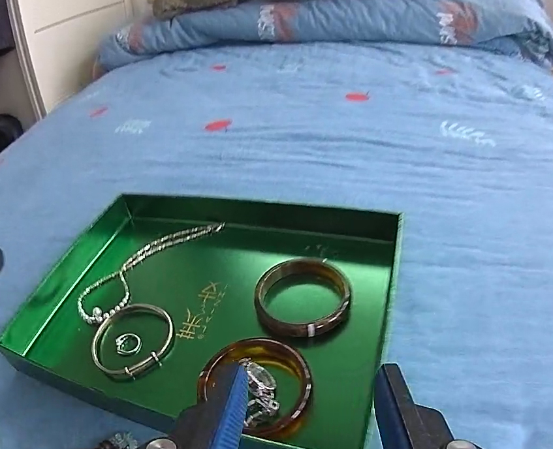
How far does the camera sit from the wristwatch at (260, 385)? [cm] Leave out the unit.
23.8
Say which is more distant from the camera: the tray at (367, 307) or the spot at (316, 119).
spot at (316, 119)
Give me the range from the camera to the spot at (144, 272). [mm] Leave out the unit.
362
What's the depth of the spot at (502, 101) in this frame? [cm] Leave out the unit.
67.6
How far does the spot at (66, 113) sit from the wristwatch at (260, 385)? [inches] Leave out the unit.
36.6
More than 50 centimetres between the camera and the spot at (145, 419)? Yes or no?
No.
